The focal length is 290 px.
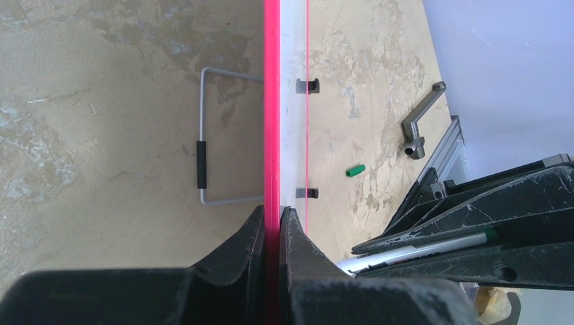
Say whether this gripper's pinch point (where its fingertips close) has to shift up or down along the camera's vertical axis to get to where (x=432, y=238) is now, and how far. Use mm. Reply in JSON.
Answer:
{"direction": "down", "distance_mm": 20}

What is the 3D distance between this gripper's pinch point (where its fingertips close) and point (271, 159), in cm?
4.6

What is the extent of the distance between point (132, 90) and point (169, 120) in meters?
0.044

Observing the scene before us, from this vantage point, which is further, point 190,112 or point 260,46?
point 260,46

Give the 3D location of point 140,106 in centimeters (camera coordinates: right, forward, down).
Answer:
(-14.9, 28.4, -5.7)

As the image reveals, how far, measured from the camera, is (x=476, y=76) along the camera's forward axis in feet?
2.270

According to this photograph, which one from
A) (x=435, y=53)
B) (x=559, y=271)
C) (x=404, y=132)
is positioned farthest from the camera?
(x=435, y=53)

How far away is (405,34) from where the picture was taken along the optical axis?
601mm

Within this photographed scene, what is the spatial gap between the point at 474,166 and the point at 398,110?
428 mm

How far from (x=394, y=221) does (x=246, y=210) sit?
1.189 feet

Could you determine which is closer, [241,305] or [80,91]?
[241,305]

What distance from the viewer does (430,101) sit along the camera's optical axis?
2.143 ft

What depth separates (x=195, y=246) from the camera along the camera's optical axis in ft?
1.078

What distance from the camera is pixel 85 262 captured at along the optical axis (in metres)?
0.261

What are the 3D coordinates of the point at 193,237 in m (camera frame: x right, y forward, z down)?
(-0.110, 0.327, 0.081)

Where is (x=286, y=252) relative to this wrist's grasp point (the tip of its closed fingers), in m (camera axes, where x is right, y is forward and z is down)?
(0.006, -0.062, 0.002)

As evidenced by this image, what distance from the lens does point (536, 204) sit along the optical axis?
15.3 centimetres

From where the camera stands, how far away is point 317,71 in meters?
0.440

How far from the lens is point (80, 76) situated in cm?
25.1

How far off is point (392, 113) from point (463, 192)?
1.340 feet

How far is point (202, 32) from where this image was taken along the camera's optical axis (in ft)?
1.052

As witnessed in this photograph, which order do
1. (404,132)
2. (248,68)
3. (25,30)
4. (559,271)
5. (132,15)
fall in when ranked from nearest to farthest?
(559,271), (25,30), (132,15), (248,68), (404,132)

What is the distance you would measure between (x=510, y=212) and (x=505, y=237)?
1.9cm

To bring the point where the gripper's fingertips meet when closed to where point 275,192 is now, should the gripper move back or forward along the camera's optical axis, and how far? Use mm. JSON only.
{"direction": "back", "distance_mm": 37}

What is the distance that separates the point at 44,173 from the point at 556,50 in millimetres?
837

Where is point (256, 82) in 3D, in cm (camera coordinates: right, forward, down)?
(-4.5, 37.0, -10.5)

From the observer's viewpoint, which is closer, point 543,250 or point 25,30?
point 543,250
